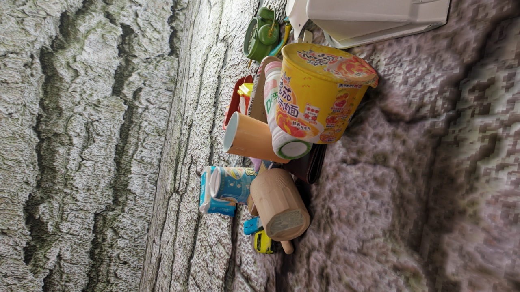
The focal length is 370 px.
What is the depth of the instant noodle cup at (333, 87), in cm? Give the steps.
Opposite edges: (279, 84), (377, 84)
Actual size ~ 14.5 cm
Apparent size = 377 - 279 = 98 px
Depth = focal length * actual size / apparent size = 370 * 14.5 / 98 = 54.7 cm
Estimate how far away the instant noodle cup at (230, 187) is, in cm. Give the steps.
Opposite edges: (210, 177), (255, 177)
Actual size ~ 10.1 cm
Apparent size = 255 - 210 = 45 px
Depth = focal length * actual size / apparent size = 370 * 10.1 / 45 = 83.0 cm
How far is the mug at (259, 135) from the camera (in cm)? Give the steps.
Opposite edges: (222, 147), (289, 160)
Actual size ~ 12.6 cm
Apparent size = sqrt((289 - 222)**2 + (160 - 147)**2) = 68 px
Depth = focal length * actual size / apparent size = 370 * 12.6 / 68 = 68.6 cm
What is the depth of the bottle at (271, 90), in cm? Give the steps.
Opposite edges: (265, 66), (300, 158)
Actual size ~ 17.6 cm
Apparent size = sqrt((300 - 265)**2 + (158 - 66)**2) = 98 px
Depth = focal length * actual size / apparent size = 370 * 17.6 / 98 = 66.4 cm
